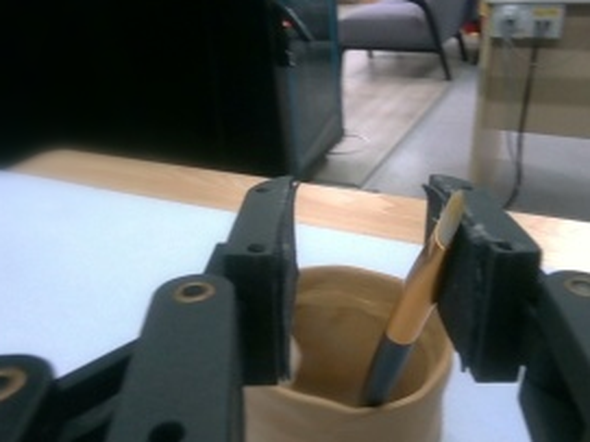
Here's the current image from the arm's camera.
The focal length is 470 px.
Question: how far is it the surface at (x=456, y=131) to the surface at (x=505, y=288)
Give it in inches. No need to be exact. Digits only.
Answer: 94

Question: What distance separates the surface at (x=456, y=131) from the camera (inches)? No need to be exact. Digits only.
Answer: 90

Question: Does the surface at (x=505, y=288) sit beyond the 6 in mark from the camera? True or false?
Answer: False

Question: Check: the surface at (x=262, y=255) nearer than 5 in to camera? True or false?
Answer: True

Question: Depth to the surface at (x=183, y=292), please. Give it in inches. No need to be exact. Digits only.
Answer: 3

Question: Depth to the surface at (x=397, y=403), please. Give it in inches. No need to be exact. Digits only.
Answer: 5

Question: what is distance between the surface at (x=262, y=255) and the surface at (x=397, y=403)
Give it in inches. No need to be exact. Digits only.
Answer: 3

